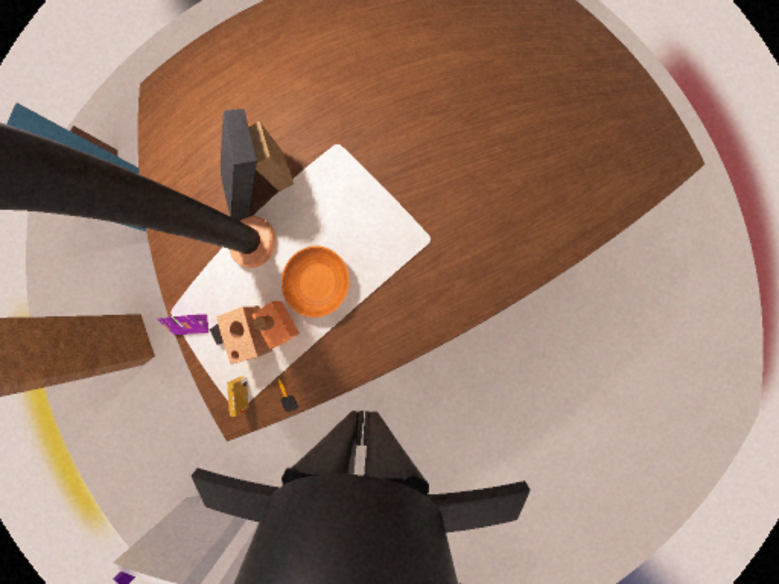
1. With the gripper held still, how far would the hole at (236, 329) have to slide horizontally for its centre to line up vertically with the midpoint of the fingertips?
23.2 centimeters
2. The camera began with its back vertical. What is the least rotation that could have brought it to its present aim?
88 degrees
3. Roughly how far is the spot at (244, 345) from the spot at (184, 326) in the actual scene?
16.9 centimeters
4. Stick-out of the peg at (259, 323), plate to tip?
3.0 centimeters
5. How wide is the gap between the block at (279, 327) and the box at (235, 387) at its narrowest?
9.6 centimeters
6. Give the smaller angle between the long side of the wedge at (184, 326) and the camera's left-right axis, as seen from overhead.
6 degrees
